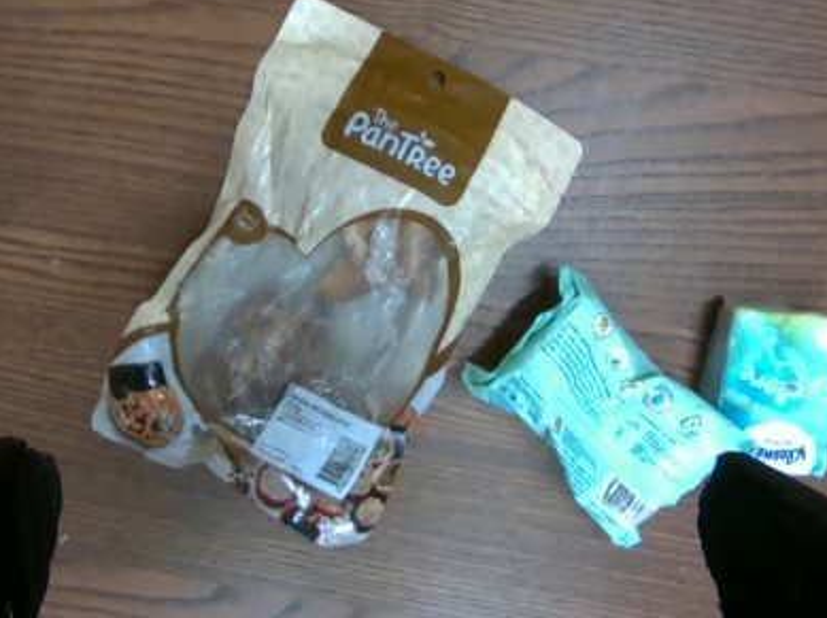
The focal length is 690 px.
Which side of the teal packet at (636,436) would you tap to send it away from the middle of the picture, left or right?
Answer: left
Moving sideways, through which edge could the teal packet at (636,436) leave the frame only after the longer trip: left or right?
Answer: left
